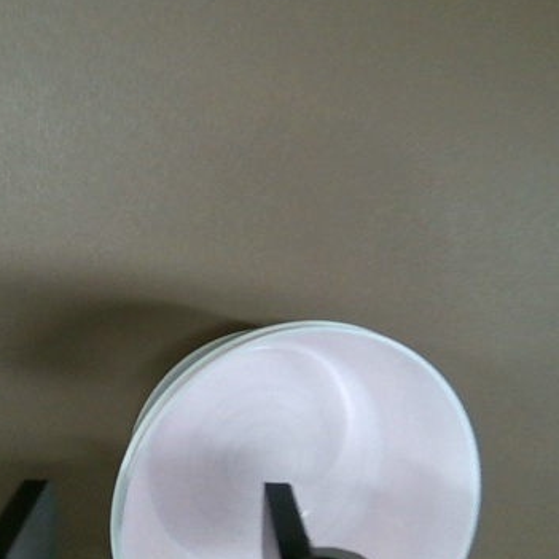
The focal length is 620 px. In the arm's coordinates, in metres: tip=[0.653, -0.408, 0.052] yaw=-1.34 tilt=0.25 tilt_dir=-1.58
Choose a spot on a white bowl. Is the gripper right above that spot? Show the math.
White bowl: at (328, 408)
Going straight down, the gripper lands at: (127, 435)
Offset right in the image ≈ 0.072 m
Offset up in the image ≈ 0.006 m
Image right, in the arm's axes = (cos(yaw), sin(yaw)) = (cos(-1.34), sin(-1.34)) = (0.229, -0.973)
Image up, in the arm's axes = (-sin(yaw), cos(yaw)) = (0.973, 0.229)
Move = offset right × image right + offset up × image up = 0.072 × (0.229, -0.973) + 0.006 × (0.973, 0.229) = (0.022, -0.069) m
New position = tip + move = (0.653, -0.408) + (0.022, -0.069) = (0.675, -0.477) m
Length of the move = √(0.022² + (-0.069)²) = 0.072 m
Lined up (within 0.02 m)? 0.072 ≥ 0.02, so no
